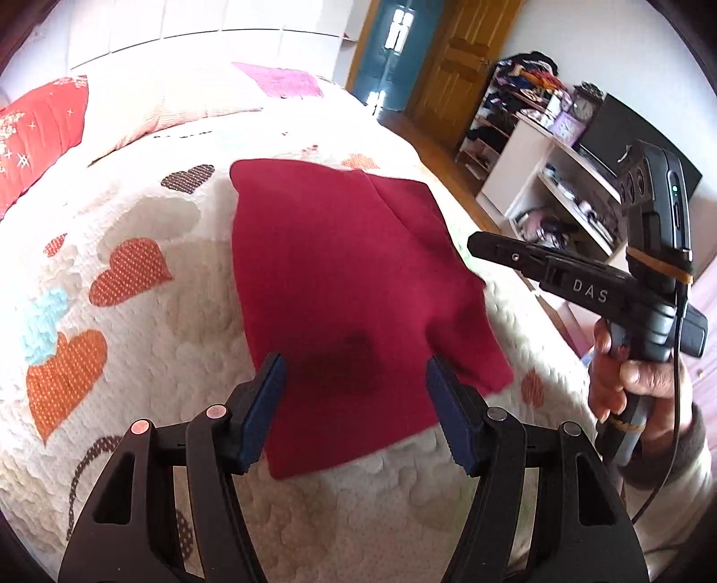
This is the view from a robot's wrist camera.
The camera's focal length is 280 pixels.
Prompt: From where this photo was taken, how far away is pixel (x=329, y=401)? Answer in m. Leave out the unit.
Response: 0.145

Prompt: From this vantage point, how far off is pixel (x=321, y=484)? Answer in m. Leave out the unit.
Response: 0.146

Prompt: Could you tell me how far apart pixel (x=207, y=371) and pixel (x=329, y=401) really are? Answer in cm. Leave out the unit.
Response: 9.4

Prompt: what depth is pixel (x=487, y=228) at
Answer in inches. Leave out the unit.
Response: 58.1

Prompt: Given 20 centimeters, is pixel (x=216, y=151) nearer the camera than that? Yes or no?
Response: no

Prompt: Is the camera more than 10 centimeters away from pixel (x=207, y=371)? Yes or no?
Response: yes

